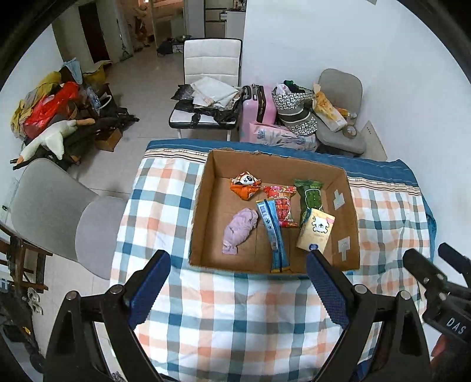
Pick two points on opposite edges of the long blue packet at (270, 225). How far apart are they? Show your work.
True span ≈ 16.8 cm
Endpoints: (264, 199), (281, 271)
Span in pixels = sqrt((281 - 264)^2 + (271 - 199)^2) = 74 px
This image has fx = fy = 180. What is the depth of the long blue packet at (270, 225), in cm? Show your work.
Depth = focal length * true span / span in pixels = 180 * 16.8 / 74 = 40.9 cm
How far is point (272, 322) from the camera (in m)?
0.32
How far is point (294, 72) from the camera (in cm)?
99.4
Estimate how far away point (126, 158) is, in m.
1.36
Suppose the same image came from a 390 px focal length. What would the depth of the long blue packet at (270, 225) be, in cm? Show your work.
Depth = focal length * true span / span in pixels = 390 * 16.8 / 74 = 88.5 cm
